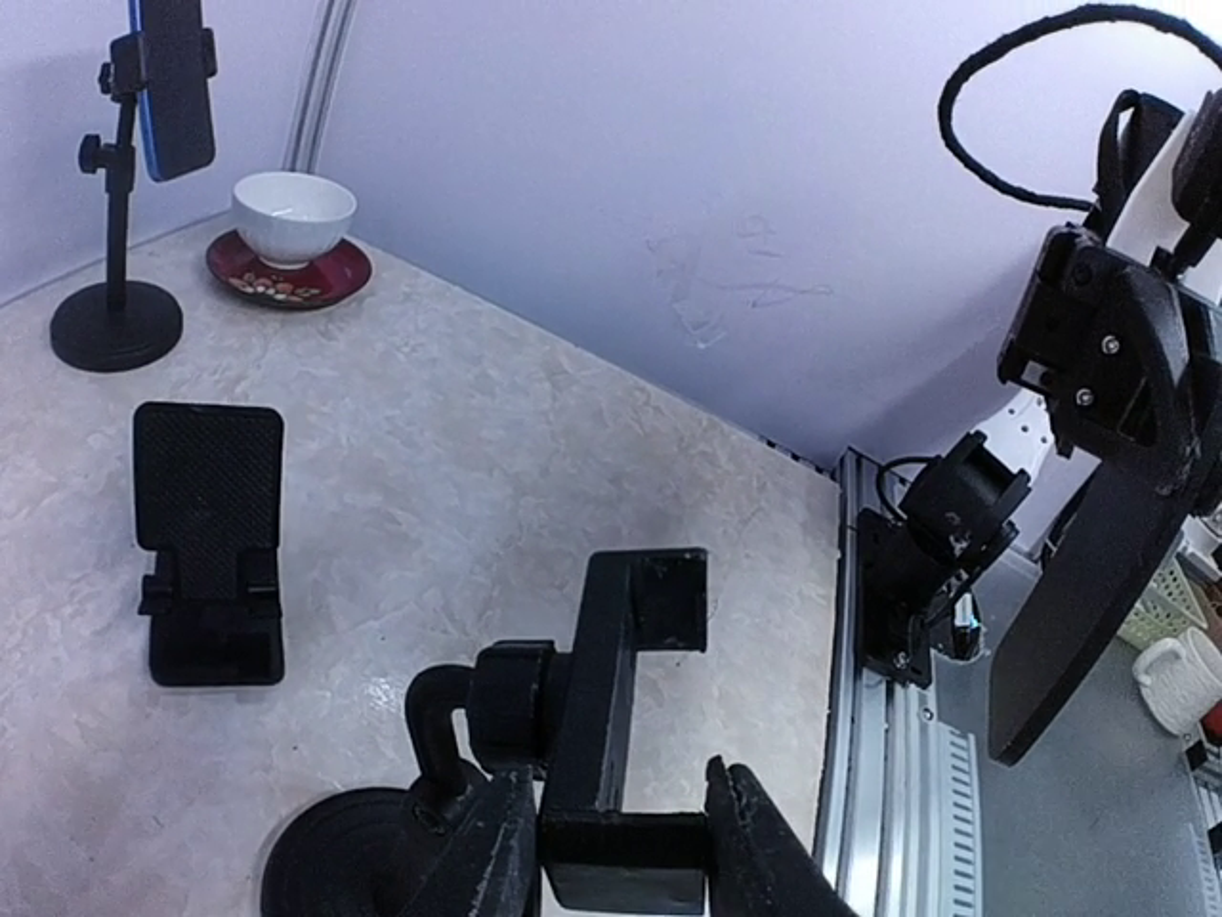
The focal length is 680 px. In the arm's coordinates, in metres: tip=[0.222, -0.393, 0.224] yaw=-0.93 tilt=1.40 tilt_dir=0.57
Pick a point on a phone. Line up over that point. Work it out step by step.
Phone: pixel (176, 106)
Where the gripper would land: (621, 793)
Error right in the picture ≈ -0.276 m
Error up in the picture ≈ 0.336 m
Picture right, in the arm's axes = (cos(yaw), sin(yaw)) = (cos(-0.93), sin(-0.93)) = (0.598, -0.802)
Picture up, in the arm's axes = (-sin(yaw), cos(yaw)) = (0.802, 0.598)
Move = error right × picture right + error up × picture up = -0.276 × (0.598, -0.802) + 0.336 × (0.802, 0.598) = (0.104, 0.422) m
Goal = tip + move = (0.222, -0.393) + (0.104, 0.422) = (0.326, 0.029) m
Distance to move = √(0.104² + 0.422²) = 0.435 m
Already lined up (within 0.02 m)? 0.435 ≥ 0.02, so no
